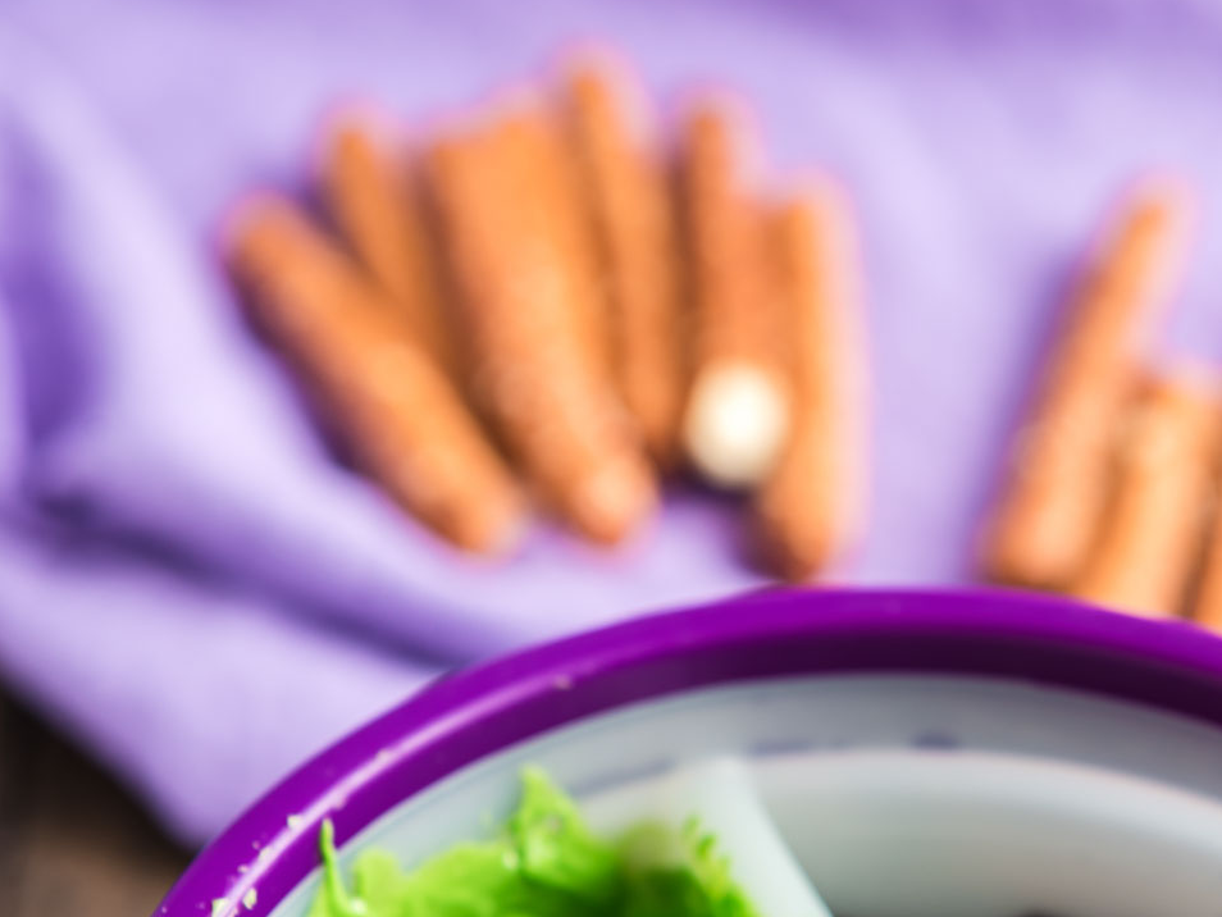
- width (the pile of pretzel rod at (574, 316)) (cm): 9.3
- lens-to-pile of pretzel rod at (574, 316) distance (cm): 48.9
